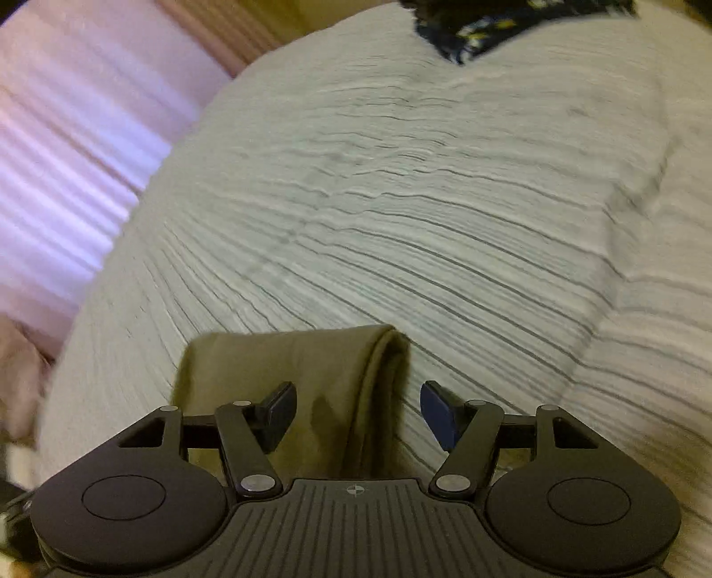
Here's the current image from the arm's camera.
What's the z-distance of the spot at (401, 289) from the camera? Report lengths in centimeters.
22.1 cm
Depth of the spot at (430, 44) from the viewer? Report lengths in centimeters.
37.2 cm
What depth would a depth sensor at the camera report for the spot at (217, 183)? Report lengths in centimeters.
52.3 cm
